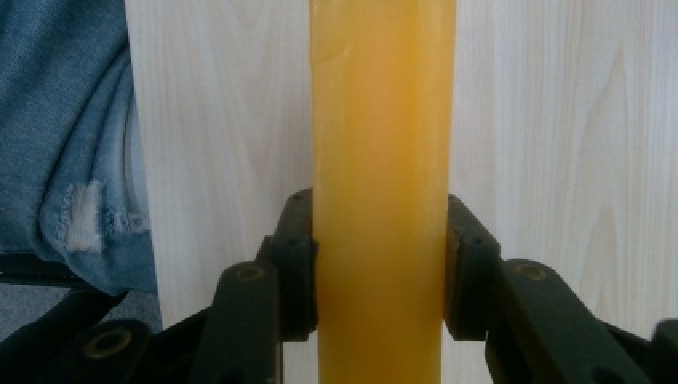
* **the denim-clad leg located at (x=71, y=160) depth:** 22.3 cm
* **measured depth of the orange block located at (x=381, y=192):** 6.9 cm
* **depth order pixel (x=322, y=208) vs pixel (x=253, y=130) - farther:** pixel (x=253, y=130)
